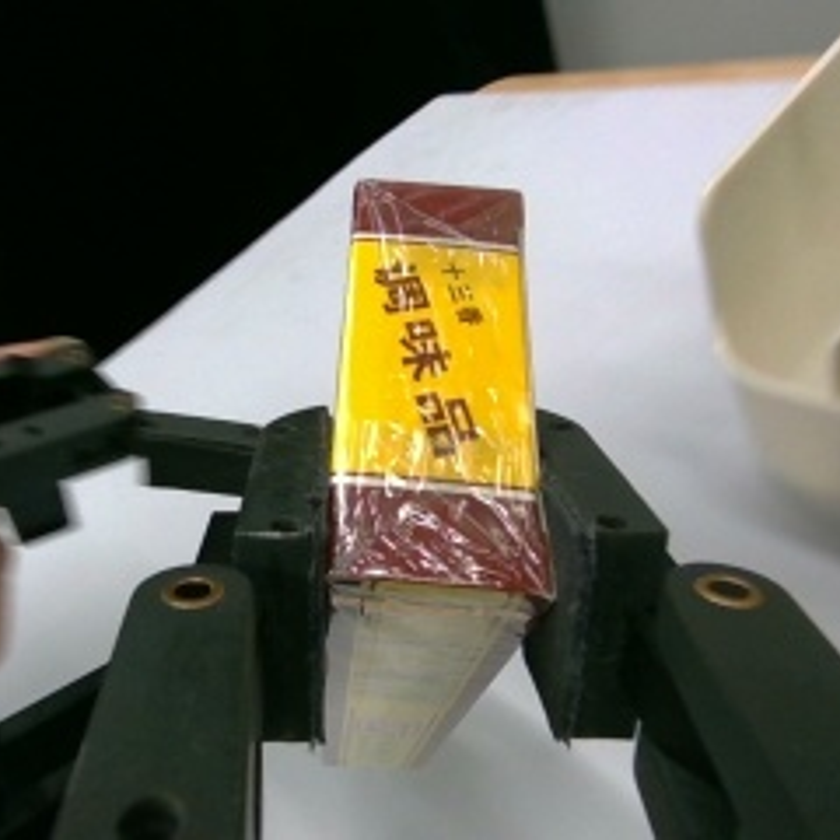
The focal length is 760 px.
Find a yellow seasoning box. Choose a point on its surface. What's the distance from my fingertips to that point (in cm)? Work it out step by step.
Where the fingertips would meet: pixel (407, 464), depth ≈ 11.2 cm
Yellow seasoning box: pixel (439, 582), depth ≈ 7.8 cm
Ahead = object depth - fingertip depth = 7.8 - 11.2 = -3.4 cm
Right of the fingertips ≈ 0.1 cm
Down from the fingertips ≈ 1.0 cm
Total distance = √(ahead² + right² + down²) = √((-3.4)² + 0.1² + 1.0²) = 3.5 cm
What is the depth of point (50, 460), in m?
0.186
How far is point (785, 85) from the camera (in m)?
0.392
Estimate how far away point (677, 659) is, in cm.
6.6
